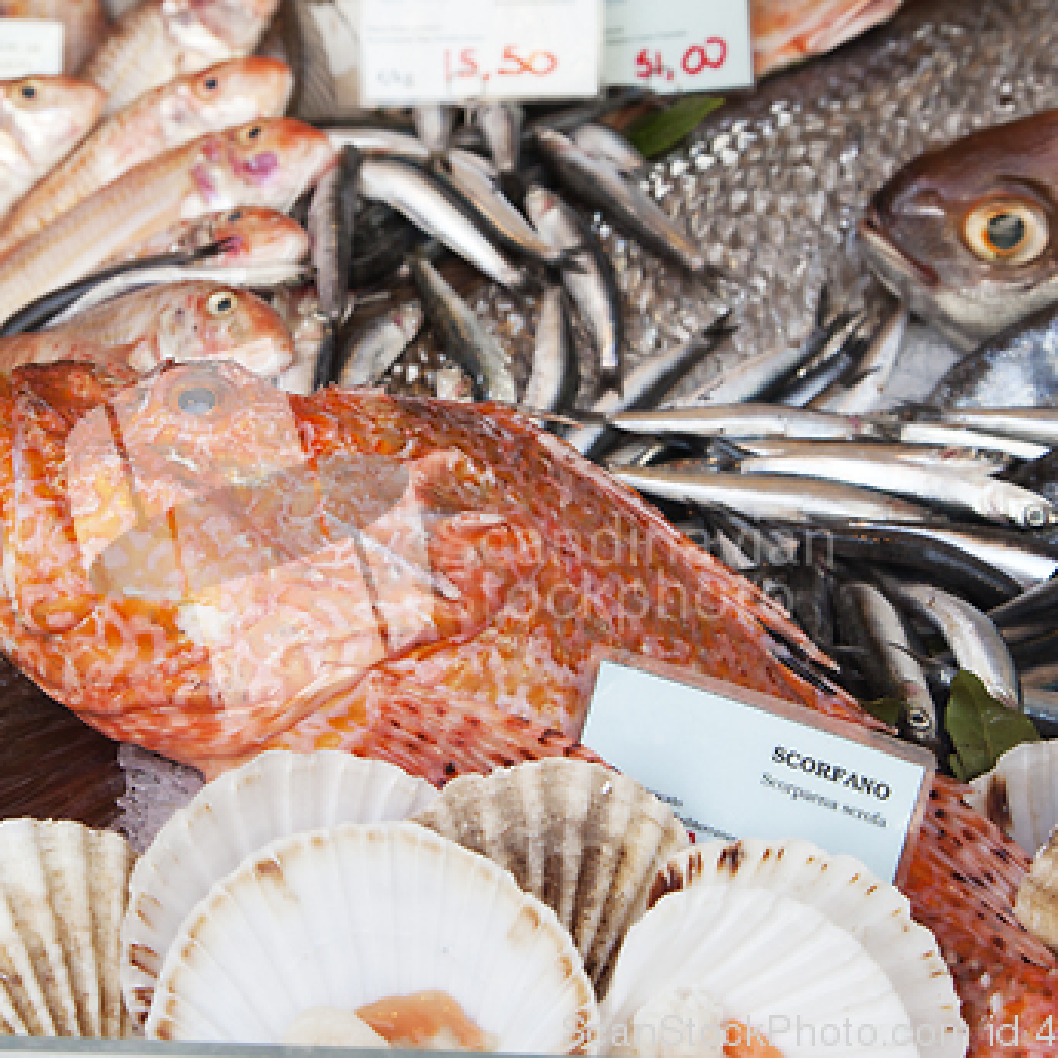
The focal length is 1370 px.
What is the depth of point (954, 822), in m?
0.389
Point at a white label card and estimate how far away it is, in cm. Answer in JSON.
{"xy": [758, 764], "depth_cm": 38.1}
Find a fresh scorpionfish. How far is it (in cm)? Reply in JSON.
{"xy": [315, 573], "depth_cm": 40.0}
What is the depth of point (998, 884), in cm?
37.8
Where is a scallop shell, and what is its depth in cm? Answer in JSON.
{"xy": [244, 835], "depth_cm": 35.1}
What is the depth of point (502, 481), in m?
0.441
